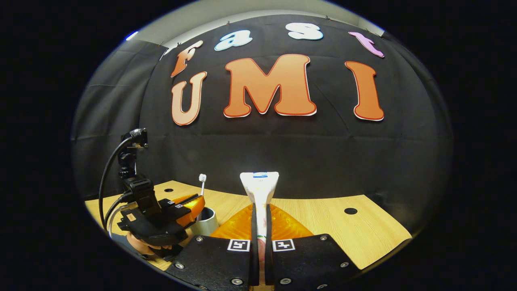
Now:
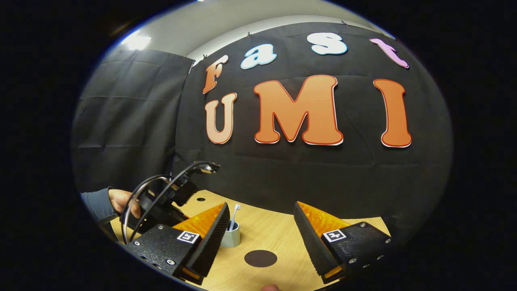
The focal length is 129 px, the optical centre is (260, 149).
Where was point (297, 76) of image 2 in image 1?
[271, 55]
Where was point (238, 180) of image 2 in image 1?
[206, 163]
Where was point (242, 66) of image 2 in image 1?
[216, 48]
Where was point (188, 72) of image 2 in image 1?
[159, 59]
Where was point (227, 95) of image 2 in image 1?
[196, 75]
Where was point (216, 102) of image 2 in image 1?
[184, 82]
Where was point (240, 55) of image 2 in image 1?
[215, 40]
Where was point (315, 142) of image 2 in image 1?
[288, 112]
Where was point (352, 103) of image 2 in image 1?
[324, 78]
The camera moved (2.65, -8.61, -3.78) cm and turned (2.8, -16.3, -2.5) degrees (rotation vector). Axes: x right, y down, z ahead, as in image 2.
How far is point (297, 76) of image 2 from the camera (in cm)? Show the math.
In image 1: (271, 55)
Lens distortion: too large to triangulate
Depth by eye ≈ 42.9 cm
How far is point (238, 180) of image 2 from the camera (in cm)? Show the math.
In image 1: (206, 163)
Lens distortion: too large to triangulate
Depth by eye ≈ 64.5 cm
